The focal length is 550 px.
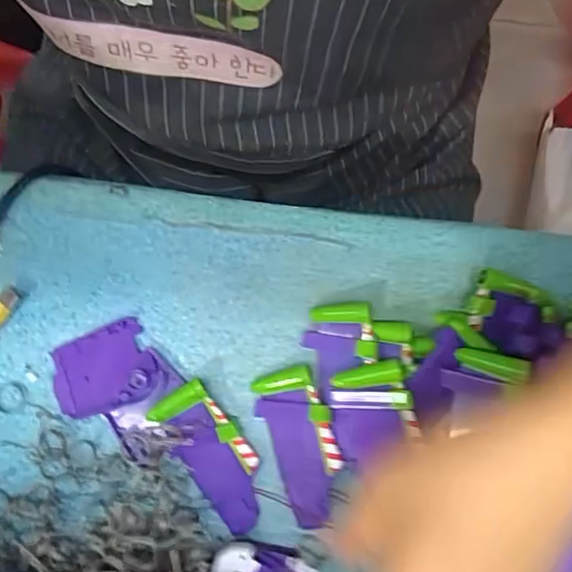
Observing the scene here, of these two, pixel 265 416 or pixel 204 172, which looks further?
pixel 204 172

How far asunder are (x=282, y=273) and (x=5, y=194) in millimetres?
182

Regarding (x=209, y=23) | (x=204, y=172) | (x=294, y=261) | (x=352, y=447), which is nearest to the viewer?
(x=209, y=23)

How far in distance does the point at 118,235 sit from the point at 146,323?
0.059 m

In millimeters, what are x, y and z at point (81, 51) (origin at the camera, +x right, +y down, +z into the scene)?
(-122, -139, 327)

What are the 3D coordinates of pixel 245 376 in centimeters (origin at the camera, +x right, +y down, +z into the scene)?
(-2.5, 5.5, 33.6)

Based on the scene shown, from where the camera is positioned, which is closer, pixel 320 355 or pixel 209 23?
pixel 209 23

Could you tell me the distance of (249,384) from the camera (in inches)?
13.21

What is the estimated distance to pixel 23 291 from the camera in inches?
13.41

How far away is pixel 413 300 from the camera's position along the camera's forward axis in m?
0.342

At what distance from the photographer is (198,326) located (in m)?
0.341

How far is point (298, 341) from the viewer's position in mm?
336

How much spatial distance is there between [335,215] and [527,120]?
3.208 feet

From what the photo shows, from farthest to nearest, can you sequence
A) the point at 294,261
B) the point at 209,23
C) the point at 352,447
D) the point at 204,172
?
the point at 204,172 > the point at 294,261 > the point at 352,447 > the point at 209,23

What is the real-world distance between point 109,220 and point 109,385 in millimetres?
104

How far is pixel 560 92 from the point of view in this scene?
43.65 inches

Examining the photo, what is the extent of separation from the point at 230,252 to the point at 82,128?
0.771 ft

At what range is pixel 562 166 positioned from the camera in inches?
38.21

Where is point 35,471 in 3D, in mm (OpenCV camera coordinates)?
(-151, 112, 331)

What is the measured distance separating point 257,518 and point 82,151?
35.0 cm

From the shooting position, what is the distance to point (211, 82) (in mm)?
343

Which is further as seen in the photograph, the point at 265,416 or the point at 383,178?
the point at 383,178

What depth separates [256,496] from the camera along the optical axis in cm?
32.3
